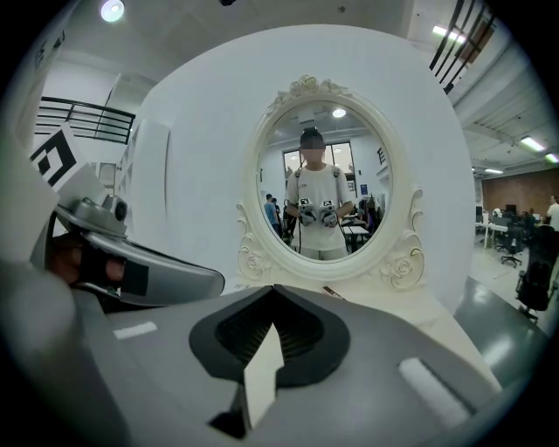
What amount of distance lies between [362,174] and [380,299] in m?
0.390

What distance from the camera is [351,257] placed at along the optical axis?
1.226ft

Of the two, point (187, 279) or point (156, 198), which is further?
point (156, 198)

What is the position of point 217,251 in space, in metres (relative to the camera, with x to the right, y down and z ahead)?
(-0.299, 0.158, 0.622)

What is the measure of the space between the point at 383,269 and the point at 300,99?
0.624 m

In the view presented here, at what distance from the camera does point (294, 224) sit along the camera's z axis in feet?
1.514

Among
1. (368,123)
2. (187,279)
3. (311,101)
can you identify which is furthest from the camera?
(311,101)

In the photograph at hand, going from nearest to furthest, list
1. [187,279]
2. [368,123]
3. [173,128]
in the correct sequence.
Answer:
[187,279] < [368,123] < [173,128]

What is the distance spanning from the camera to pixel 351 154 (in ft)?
1.183

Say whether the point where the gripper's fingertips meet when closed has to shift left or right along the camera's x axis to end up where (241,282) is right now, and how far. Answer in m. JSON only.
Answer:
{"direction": "left", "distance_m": 0.134}

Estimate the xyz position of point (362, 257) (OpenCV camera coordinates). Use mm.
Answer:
(250, 110, 339)

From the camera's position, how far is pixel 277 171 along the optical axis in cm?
46.3

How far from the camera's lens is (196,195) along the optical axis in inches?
25.44

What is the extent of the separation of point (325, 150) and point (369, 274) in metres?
0.422

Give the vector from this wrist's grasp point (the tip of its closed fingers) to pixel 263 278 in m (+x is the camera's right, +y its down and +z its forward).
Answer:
(-0.044, 0.169, 0.377)

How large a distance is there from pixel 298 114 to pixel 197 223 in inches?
27.68

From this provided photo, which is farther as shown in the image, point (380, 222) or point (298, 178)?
point (298, 178)

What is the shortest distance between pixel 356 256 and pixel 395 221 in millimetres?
154

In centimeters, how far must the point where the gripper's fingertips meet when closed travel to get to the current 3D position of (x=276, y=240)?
36.0

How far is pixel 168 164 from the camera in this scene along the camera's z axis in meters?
0.773

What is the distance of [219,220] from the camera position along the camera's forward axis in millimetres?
591

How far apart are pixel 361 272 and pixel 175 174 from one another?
1.107m

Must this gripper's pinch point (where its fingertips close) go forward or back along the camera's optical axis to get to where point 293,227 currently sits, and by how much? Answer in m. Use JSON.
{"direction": "forward", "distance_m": 0.357}

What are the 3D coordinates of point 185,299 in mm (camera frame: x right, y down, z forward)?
(-58, 51, 67)

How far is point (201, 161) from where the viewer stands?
61.3cm

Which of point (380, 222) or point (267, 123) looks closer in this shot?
point (380, 222)

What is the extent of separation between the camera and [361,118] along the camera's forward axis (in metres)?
0.314
